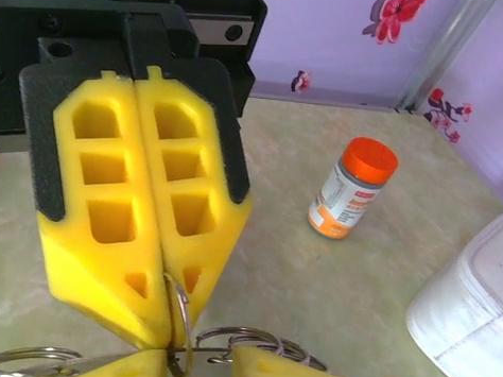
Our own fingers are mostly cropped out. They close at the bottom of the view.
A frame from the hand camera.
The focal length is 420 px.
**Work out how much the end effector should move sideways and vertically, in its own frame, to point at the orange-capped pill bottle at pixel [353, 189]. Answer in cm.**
right by 16.0; down by 8.6

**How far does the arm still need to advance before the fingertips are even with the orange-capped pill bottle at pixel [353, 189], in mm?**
312

